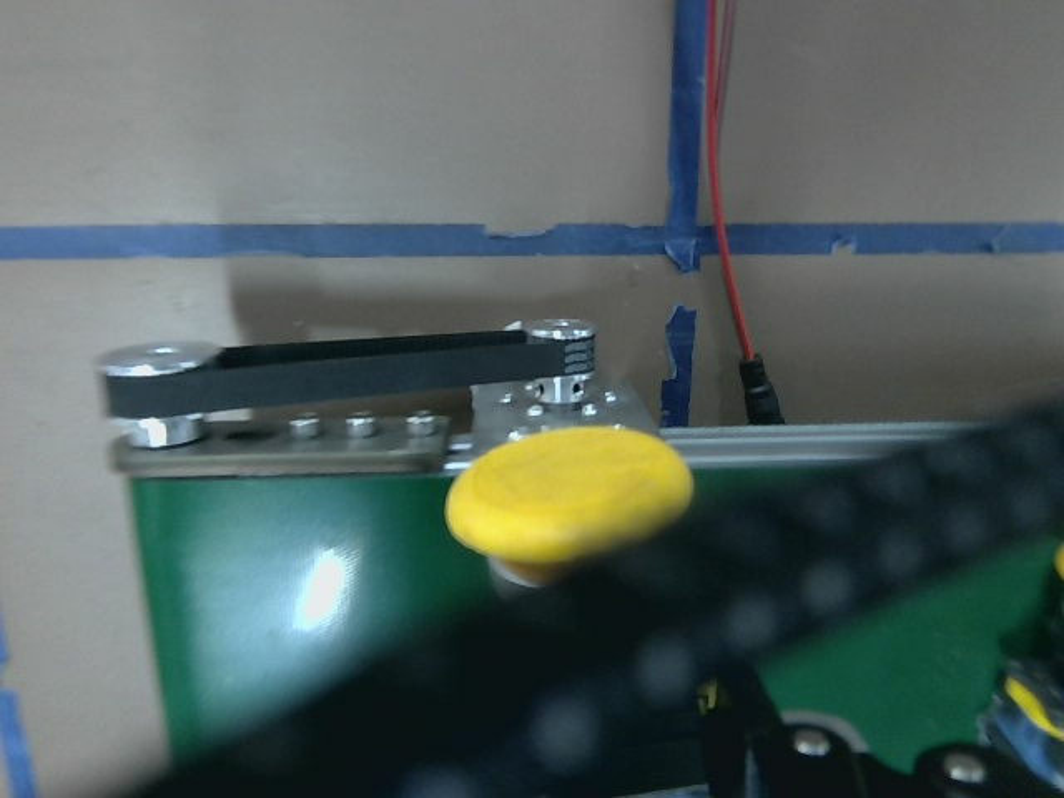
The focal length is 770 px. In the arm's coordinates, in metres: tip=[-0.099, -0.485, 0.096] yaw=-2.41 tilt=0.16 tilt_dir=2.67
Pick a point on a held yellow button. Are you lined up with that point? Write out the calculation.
Held yellow button: pixel (569, 492)
Where the gripper would land: (555, 487)
Error right in the picture ≈ -0.005 m
Error up in the picture ≈ 0.038 m
Picture right, in the arm's axes = (cos(yaw), sin(yaw)) = (cos(-2.41), sin(-2.41)) = (-0.744, -0.668)
Picture up, in the arm's axes = (-sin(yaw), cos(yaw)) = (0.668, -0.744)
Move = error right · picture right + error up · picture up = -0.005 · (-0.744, -0.668) + 0.038 · (0.668, -0.744) = (0.029, -0.025) m
Target = tip + move = (-0.099, -0.485) + (0.029, -0.025) = (-0.070, -0.510) m
Distance to move = √(0.029² + (-0.025)²) = 0.038 m
Lined up (within 0.02 m)? 0.038 ≥ 0.02, so no
